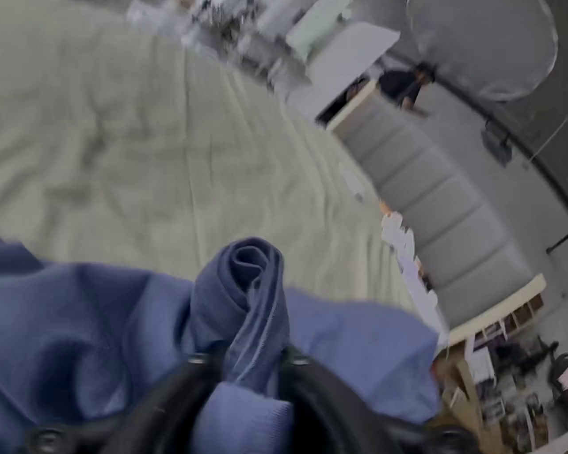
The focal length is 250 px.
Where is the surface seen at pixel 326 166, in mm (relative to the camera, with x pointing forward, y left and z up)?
(725, -128, 178)

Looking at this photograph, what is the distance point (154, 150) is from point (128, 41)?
1.403 ft

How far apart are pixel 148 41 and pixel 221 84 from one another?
0.236m

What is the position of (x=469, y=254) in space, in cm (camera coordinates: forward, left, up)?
(72.0, -64.0, -8.7)

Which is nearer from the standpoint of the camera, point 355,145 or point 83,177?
point 83,177

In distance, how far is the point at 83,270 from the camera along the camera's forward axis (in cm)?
10.1

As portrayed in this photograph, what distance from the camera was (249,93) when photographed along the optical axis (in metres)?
0.700

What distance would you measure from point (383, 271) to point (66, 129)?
1.926 ft

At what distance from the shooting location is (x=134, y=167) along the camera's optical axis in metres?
0.202

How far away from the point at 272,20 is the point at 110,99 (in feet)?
19.317

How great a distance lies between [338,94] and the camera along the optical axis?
101.97 inches

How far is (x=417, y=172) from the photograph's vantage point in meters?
0.901

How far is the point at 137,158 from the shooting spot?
0.691 feet

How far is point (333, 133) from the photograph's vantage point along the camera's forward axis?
1242 mm

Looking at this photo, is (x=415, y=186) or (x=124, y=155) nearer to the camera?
(x=124, y=155)

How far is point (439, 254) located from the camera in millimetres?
791

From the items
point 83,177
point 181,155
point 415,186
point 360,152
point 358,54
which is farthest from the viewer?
point 358,54

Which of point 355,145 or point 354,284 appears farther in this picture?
point 355,145

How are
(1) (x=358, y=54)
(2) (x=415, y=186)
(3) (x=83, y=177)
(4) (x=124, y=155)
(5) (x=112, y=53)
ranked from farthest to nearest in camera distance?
(1) (x=358, y=54)
(2) (x=415, y=186)
(5) (x=112, y=53)
(4) (x=124, y=155)
(3) (x=83, y=177)

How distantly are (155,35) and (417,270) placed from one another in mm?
1084

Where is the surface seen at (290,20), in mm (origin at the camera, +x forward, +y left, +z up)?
(4361, -302, 4536)

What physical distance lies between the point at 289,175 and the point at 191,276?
322mm

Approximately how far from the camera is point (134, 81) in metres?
0.299
